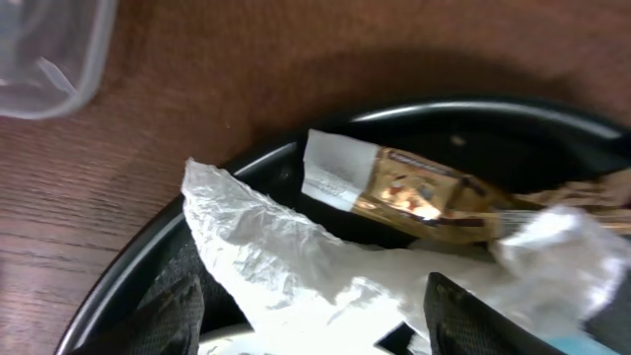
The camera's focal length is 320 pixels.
**Question:** i need the depth for the point at (323, 31)
Use centimetres.
**Answer:** Approx. 13.7 cm

**Question:** i need the depth for the point at (600, 97)
Use centimetres.
**Answer:** Approx. 15.7 cm

**Question:** i need the depth for the point at (288, 265)
Use centimetres.
**Answer:** Approx. 10.9 cm

**Question:** i need the depth for the point at (324, 307)
Use centimetres.
**Answer:** Approx. 10.8 cm

